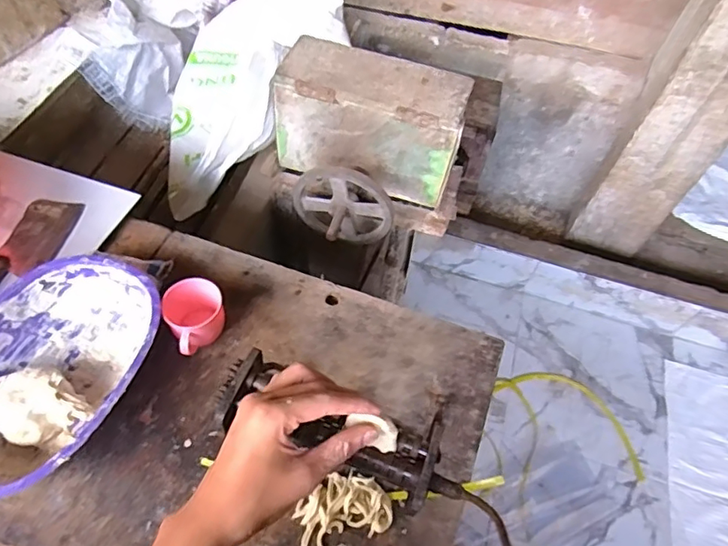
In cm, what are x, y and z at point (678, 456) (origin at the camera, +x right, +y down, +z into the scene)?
(91.6, 53.5, 157.1)

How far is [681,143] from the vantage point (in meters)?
1.538

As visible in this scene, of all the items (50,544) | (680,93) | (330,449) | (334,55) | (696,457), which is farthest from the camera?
(696,457)

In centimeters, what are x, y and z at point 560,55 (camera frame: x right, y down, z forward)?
(60.3, -66.7, 165.4)

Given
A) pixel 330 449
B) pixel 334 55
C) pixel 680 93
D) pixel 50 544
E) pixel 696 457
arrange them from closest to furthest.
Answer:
pixel 330 449 → pixel 50 544 → pixel 334 55 → pixel 680 93 → pixel 696 457

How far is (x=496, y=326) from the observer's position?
174.2 cm

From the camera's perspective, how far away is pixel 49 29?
1500mm

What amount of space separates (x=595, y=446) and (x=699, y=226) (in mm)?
1087

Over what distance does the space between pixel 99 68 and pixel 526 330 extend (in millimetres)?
1461

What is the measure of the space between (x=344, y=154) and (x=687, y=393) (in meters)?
1.362

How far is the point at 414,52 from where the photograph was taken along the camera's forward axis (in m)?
1.678

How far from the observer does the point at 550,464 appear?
1502 mm

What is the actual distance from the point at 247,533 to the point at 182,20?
1.567m

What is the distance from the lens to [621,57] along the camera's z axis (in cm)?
162.9

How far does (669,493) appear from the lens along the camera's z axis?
150.6 cm

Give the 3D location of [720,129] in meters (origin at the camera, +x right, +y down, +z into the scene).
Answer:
(0.968, -0.389, 1.467)

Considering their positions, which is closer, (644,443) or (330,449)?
(330,449)

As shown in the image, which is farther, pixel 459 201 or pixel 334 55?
pixel 459 201

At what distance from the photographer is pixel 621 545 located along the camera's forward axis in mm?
1406

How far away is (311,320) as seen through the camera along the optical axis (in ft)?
2.509

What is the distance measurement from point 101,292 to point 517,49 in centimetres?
141.2

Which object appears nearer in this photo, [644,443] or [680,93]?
[680,93]

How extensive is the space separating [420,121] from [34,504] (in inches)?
30.98
